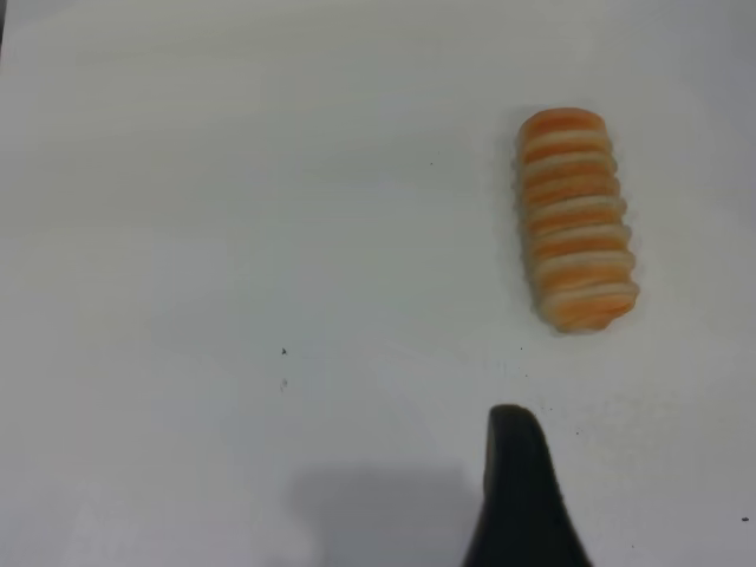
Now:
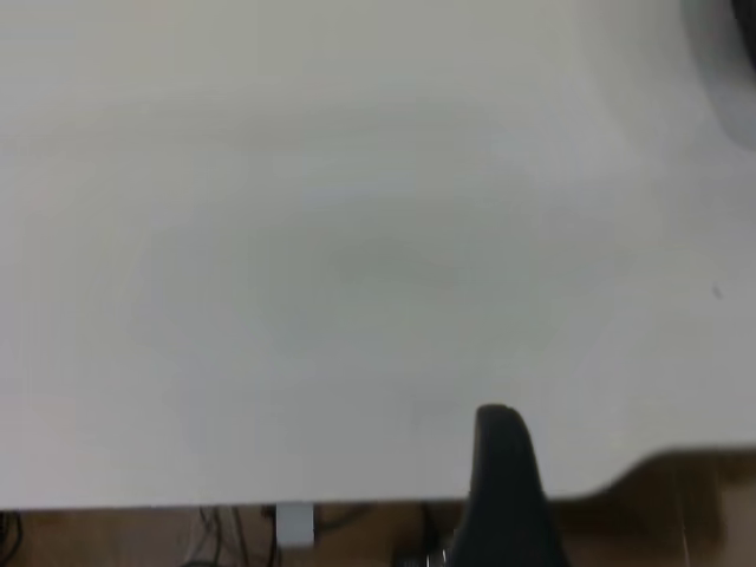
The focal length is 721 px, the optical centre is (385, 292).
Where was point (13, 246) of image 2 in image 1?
[43, 475]
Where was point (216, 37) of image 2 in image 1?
[236, 240]
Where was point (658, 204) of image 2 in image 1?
[686, 429]
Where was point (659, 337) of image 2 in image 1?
out of view
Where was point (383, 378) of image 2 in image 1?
out of view
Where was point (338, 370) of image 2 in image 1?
out of view
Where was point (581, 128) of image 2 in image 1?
[606, 341]
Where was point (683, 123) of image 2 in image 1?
[711, 336]
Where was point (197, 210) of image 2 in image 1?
[222, 434]
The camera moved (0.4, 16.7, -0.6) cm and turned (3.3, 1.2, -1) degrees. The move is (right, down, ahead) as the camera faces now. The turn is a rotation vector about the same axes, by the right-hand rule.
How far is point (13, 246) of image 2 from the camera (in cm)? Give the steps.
Match in image 1: (43, 475)
Lens distortion: small
Without the rotation = (43, 475) rotated by (-3.3, -1.2, 1) degrees = (15, 516)
Disparity in y = 516 − 246 = 270 px
Pixels from centre = 516 − 292 = 224 px
Depth = (focal length × move down − pixels from centre × move ahead) ÷ disparity = (721 × 16.7 − 224 × (-0.6)) ÷ 270 = (12040.7 − (-134.4)) ÷ 270 = 12175.1 ÷ 270 = 45.1 cm
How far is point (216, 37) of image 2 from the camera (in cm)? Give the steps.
Match in image 1: (236, 240)
Lens distortion: small
Without the rotation = (236, 240) rotated by (-3.3, -1.2, 1) degrees = (221, 279)
Disparity in y = 279 − 37 = 242 px
Pixels from centre = 279 − 292 = -13 px
Depth = (focal length × move down − pixels from centre × move ahead) ÷ disparity = (721 × 16.7 − (-13) × (-0.6)) ÷ 242 = (12040.7 − 7.8) ÷ 242 = 12032.9 ÷ 242 = 49.7 cm
